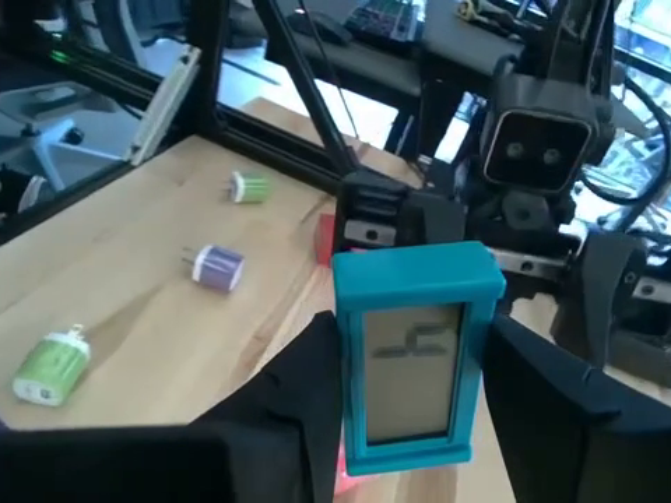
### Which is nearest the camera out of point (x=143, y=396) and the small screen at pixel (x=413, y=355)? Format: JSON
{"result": "small screen at pixel (x=413, y=355)"}

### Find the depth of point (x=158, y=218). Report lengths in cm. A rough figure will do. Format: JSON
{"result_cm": 46}

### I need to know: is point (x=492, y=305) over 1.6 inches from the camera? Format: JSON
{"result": true}

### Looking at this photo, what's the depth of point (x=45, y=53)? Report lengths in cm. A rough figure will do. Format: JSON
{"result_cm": 62}

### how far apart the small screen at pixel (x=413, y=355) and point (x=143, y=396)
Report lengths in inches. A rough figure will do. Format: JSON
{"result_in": 11}

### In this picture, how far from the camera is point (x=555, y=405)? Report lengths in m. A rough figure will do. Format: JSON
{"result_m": 0.06}

